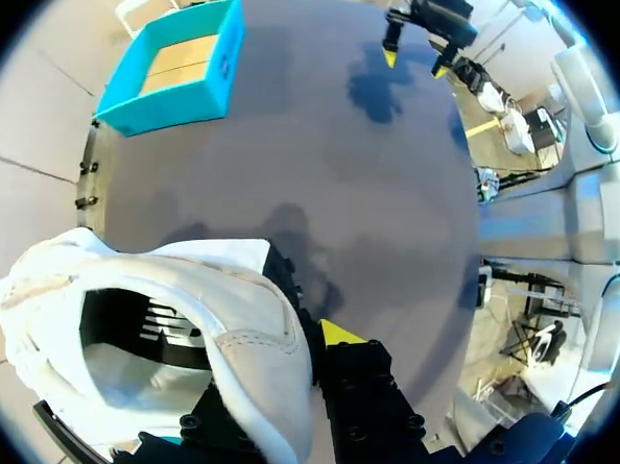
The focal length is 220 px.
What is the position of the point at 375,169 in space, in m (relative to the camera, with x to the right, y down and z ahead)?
(0.139, -0.134, 0.444)

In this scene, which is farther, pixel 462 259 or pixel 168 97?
pixel 462 259

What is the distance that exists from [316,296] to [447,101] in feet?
2.166

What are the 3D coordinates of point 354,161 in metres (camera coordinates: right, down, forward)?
(0.093, -0.149, 0.440)

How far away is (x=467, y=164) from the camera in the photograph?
1.556ft

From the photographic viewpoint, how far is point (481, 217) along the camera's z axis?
74.1 cm

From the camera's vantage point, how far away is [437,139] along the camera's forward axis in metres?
0.468

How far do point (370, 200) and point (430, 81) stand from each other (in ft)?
1.537

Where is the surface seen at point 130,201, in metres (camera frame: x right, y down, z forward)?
(-0.417, -0.074, 0.388)

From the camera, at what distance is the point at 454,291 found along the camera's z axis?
450 mm

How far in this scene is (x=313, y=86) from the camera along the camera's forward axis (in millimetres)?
443

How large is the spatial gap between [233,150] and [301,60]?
308 millimetres

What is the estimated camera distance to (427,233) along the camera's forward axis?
1.473 ft

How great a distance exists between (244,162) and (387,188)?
0.302 metres

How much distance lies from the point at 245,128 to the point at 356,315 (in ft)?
1.495

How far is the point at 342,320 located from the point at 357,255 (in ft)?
0.444

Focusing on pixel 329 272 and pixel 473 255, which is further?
pixel 473 255

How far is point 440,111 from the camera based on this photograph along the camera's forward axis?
0.477m

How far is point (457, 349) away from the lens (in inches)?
17.53

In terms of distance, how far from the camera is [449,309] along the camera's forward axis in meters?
0.447

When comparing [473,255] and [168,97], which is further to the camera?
[473,255]
